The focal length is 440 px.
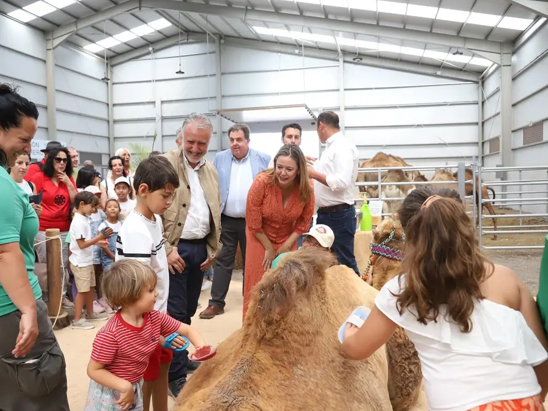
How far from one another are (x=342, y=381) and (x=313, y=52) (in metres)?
19.3

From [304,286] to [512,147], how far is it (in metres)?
16.2

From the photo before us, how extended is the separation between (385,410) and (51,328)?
1508 millimetres

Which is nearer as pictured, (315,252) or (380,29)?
(315,252)

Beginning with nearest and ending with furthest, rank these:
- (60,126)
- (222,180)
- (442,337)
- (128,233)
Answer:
(442,337) < (128,233) < (222,180) < (60,126)

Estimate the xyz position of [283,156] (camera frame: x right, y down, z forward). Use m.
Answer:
(0.07, -0.36, 3.22)

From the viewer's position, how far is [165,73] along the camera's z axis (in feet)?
69.8

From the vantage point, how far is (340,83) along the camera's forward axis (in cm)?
1899

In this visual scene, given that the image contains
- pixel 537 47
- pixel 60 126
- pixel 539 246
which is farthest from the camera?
pixel 60 126

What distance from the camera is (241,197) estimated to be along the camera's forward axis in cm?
444

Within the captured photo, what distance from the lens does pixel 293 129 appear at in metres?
5.05

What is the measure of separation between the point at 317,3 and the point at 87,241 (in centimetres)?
1239

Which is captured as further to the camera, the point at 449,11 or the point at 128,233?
the point at 449,11

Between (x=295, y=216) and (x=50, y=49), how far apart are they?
1783 cm

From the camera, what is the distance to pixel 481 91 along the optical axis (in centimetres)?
1779

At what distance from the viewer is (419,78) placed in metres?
18.4

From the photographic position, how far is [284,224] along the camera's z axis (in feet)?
11.3

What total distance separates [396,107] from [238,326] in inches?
628

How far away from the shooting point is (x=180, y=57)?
67.8 ft

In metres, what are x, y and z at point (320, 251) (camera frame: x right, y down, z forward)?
(0.21, 0.20, 1.91)

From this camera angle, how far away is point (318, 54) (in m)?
19.2

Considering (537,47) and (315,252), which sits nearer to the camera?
(315,252)

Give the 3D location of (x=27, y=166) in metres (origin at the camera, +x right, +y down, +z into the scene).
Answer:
(-2.54, -0.40, 4.50)
